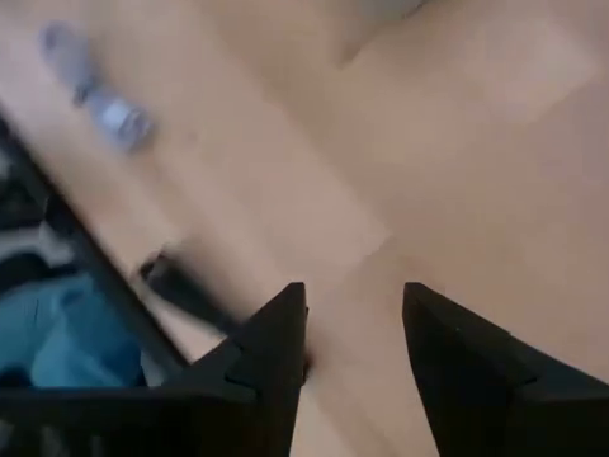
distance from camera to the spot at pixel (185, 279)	29.6cm
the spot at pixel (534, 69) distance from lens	21.7cm
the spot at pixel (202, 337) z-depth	32.4cm
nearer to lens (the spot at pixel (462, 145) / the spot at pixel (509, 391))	the spot at pixel (509, 391)
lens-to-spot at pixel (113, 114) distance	31.5cm
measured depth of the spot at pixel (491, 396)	6.3cm
